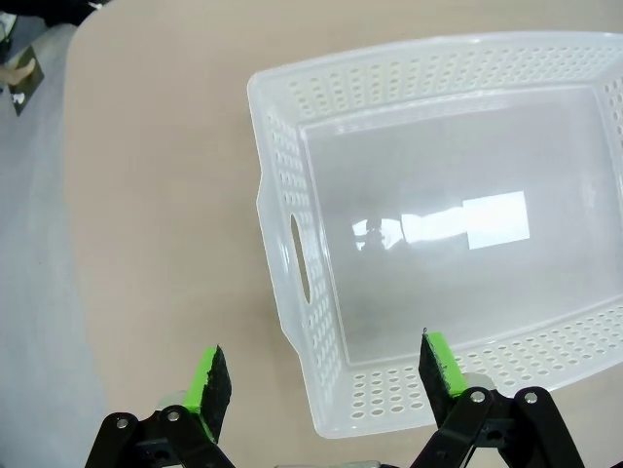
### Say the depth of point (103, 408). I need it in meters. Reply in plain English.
Point (103, 408) sits 1.028 m from the camera.

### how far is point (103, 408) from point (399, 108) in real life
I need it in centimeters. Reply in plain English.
Taking depth into account, point (399, 108) and point (103, 408) are 134.4 cm apart.

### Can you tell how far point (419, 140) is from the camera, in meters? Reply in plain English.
In this image, the depth of point (419, 140) is roughly 0.239 m.

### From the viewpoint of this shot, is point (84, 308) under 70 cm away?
Yes.

